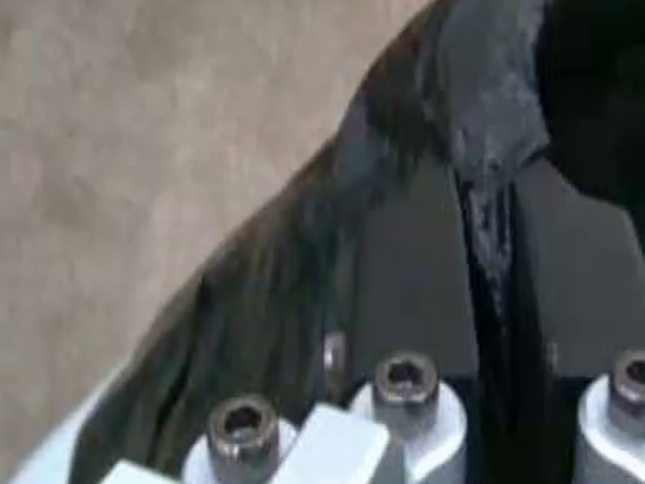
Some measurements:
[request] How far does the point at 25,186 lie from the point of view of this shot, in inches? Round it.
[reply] 25
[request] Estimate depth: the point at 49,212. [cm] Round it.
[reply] 62
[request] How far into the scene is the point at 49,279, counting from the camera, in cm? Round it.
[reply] 59
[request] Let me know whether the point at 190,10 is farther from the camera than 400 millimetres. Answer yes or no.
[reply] Yes.
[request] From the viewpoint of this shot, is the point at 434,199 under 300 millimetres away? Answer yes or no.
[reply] Yes.
